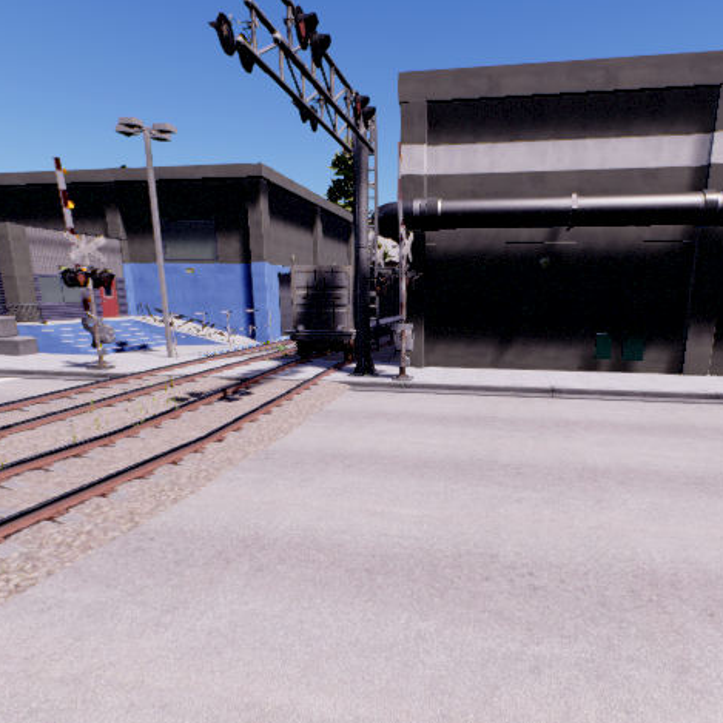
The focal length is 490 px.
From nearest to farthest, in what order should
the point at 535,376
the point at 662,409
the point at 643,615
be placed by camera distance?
the point at 643,615, the point at 662,409, the point at 535,376

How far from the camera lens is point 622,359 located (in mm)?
18444

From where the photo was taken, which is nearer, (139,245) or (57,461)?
(57,461)

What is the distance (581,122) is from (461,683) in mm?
19573

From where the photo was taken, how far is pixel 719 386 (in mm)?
15599

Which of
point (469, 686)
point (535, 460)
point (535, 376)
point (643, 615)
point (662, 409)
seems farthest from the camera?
point (535, 376)

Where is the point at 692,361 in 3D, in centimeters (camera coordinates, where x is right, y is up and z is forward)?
(1265, -1, 1771)

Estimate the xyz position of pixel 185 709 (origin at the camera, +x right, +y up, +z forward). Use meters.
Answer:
(-1.39, -2.78, 3.82)

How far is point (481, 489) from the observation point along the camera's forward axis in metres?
8.07

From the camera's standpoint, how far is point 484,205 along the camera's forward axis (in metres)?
18.0

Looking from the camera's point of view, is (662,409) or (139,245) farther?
(139,245)

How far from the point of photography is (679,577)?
5.22m

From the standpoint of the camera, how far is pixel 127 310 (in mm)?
36154

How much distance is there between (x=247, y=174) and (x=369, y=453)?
26.5m

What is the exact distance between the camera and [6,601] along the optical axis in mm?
5464

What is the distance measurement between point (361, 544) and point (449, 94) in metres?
17.8

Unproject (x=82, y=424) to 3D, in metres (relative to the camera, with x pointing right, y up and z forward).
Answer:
(-6.64, -1.60, 12.54)

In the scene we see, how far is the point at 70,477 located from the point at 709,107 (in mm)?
21786

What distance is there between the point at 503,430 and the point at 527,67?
13.9m

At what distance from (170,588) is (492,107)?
1919 centimetres

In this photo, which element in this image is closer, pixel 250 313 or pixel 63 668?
pixel 63 668

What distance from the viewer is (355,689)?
3.89 meters

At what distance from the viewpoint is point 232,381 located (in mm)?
18637
